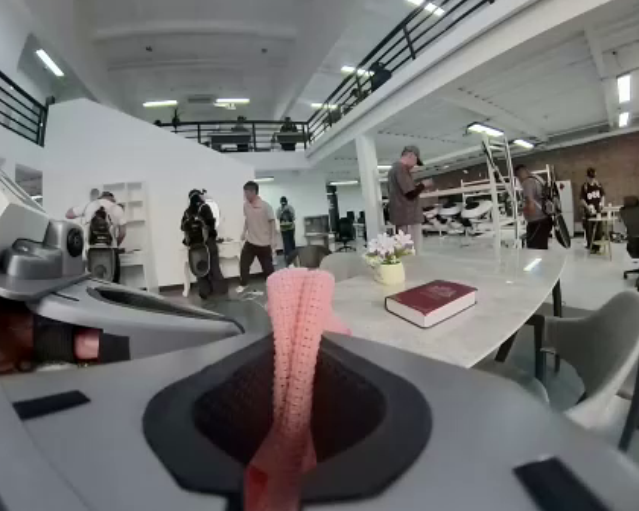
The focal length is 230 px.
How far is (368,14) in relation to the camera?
263.4cm

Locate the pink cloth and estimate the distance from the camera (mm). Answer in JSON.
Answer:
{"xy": [295, 315], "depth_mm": 94}

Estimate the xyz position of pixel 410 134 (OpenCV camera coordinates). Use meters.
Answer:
(2.028, -2.555, 4.407)

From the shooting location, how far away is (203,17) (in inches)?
103.00

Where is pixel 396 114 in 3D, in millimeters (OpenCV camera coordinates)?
(1187, -2034, 2932)

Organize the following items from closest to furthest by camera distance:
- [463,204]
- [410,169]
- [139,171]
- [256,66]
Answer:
[410,169] → [463,204] → [139,171] → [256,66]

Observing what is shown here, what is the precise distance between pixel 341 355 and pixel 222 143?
6065 mm

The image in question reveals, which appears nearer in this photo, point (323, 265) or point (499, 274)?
point (499, 274)

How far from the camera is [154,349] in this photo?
0.092 meters

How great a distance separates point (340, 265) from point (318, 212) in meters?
4.820

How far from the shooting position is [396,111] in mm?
2833

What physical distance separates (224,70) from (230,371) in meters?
6.643

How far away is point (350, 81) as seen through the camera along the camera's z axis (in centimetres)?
380.3

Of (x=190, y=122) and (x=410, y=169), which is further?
(x=190, y=122)

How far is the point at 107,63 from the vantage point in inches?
112.79

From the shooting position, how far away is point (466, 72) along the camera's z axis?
176.6 cm

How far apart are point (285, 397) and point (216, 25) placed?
5.734 m

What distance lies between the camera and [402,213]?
2.313 metres
